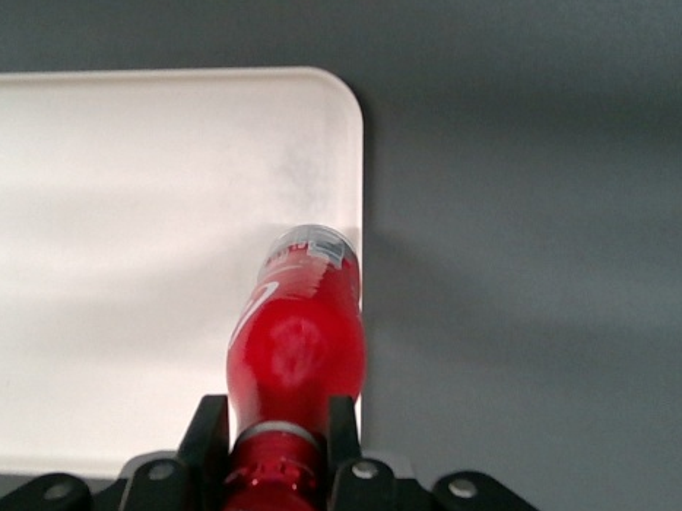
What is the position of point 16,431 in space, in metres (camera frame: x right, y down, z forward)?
(-0.227, 0.123, 0.381)

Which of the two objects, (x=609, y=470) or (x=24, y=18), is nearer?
(x=24, y=18)

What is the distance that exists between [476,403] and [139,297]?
23.0cm

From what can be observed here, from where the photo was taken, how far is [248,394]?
161 millimetres

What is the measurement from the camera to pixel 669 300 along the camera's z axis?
0.359 metres

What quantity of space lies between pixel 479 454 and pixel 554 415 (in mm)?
55

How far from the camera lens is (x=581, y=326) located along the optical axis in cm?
36.3

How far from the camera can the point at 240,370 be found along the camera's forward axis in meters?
0.169

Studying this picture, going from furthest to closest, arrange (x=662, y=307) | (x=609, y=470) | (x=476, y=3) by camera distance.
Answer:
1. (x=609, y=470)
2. (x=662, y=307)
3. (x=476, y=3)

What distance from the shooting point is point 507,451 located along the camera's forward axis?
1.253 feet

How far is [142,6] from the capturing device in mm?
322

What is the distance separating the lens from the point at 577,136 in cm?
33.8

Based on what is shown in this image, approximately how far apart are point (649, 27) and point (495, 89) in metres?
0.091

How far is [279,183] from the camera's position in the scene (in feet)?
1.128

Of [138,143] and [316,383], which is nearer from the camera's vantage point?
[316,383]

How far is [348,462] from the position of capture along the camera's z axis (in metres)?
0.113

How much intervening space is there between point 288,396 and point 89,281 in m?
0.251

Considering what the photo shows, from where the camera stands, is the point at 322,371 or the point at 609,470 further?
the point at 609,470

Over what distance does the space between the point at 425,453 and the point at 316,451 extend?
0.267 meters

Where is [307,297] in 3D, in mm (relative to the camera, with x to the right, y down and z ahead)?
(-11, 13, 184)

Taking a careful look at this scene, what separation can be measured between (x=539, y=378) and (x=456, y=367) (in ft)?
0.175

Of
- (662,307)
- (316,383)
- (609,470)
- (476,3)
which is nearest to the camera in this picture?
(316,383)

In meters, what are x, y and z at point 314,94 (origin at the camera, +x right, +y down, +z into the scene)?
(-0.016, -0.096, 0.332)
